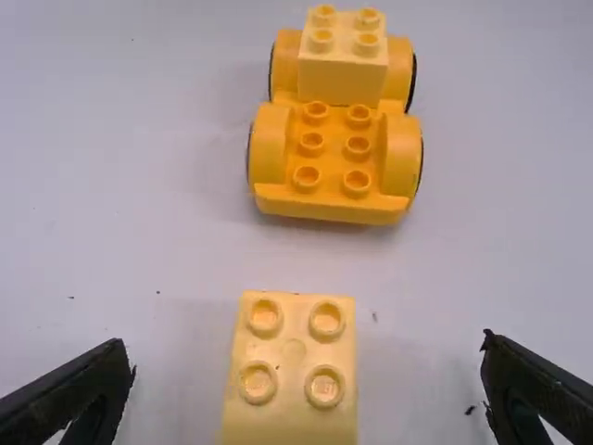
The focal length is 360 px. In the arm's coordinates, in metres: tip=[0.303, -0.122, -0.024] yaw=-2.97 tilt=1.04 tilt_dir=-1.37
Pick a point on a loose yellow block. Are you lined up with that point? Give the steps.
Loose yellow block: pixel (292, 418)
Spot straight below the gripper: (306, 357)
Offset right in the picture ≈ -0.004 m
Offset up in the picture ≈ -0.015 m
Picture right, in the arm's axes = (cos(yaw), sin(yaw)) = (cos(-2.97), sin(-2.97)) = (-0.985, -0.171)
Picture up, in the arm's axes = (-sin(yaw), cos(yaw)) = (0.171, -0.985)
Move = offset right × picture right + offset up × picture up = -0.004 × (-0.985, -0.171) + (-0.015) × (0.171, -0.985) = (0.001, 0.015) m
New position = tip + move = (0.303, -0.122) + (0.001, 0.015) = (0.304, -0.107) m
Distance to move = √(0.001² + 0.015²) = 0.015 m
Lined up (within 0.02 m)? 0.015 < 0.02, so yes
